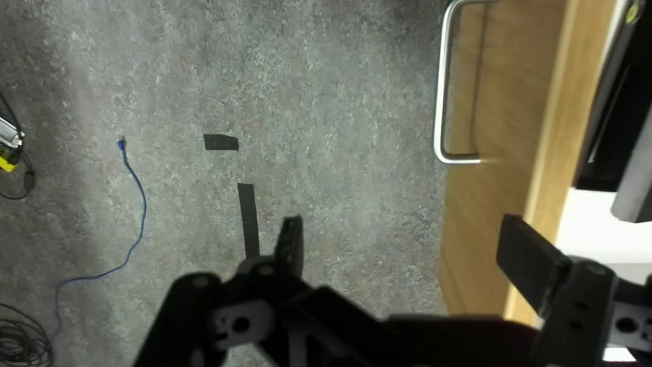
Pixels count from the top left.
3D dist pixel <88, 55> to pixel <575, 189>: 1.102m
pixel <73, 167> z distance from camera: 1.117m
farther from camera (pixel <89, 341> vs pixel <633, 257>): pixel <89, 341>
